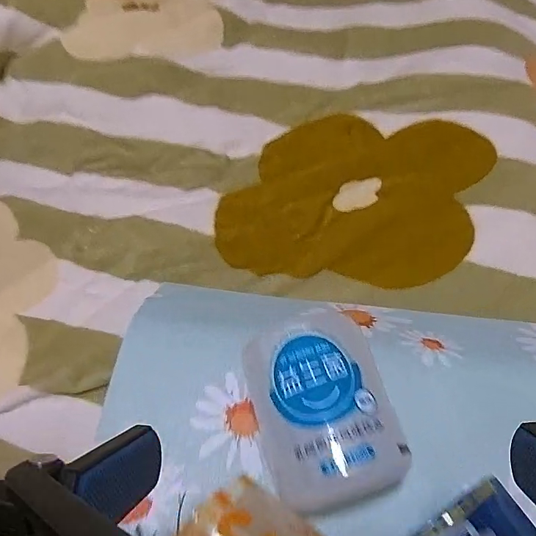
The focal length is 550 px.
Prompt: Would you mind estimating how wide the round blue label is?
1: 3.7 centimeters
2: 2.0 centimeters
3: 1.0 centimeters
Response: 1

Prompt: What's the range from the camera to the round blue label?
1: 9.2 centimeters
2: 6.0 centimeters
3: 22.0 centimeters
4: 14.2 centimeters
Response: 3

